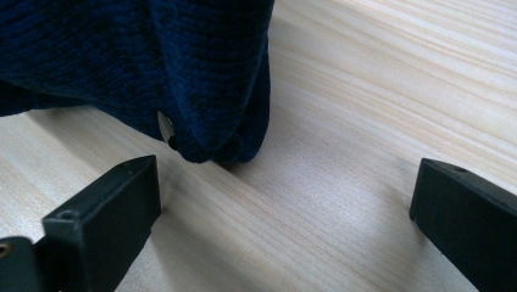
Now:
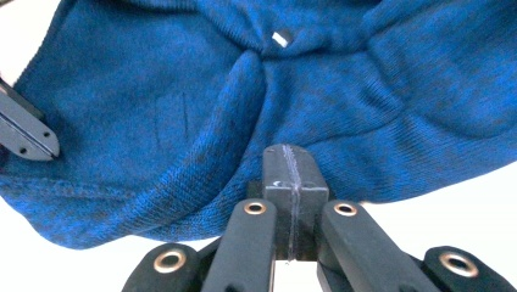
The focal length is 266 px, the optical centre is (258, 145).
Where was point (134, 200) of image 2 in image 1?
out of view
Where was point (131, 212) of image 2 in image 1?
out of view
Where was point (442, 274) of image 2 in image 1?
on the gripper
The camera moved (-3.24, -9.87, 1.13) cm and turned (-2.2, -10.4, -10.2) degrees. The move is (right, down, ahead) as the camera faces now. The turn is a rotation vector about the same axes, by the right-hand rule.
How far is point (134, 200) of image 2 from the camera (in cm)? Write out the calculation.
In image 1: out of view, so can't triangulate
Depth ≈ 9.8 cm
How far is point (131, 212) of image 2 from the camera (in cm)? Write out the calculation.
In image 1: out of view, so can't triangulate
Depth ≈ 9.4 cm
